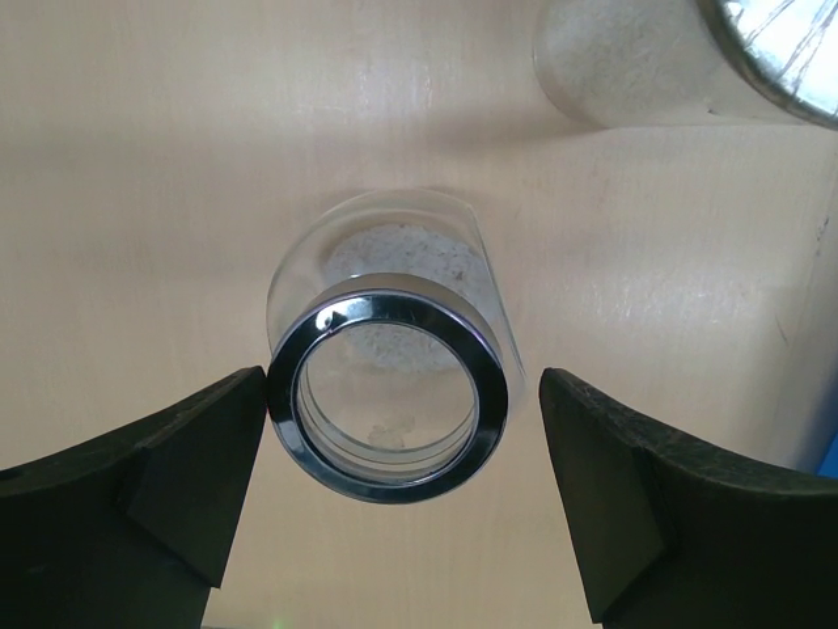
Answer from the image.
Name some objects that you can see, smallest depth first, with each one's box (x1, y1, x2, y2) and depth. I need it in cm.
- clear glass jar: [534, 0, 838, 128], 20.6 cm
- clear glass jar: [267, 190, 524, 503], 26.0 cm

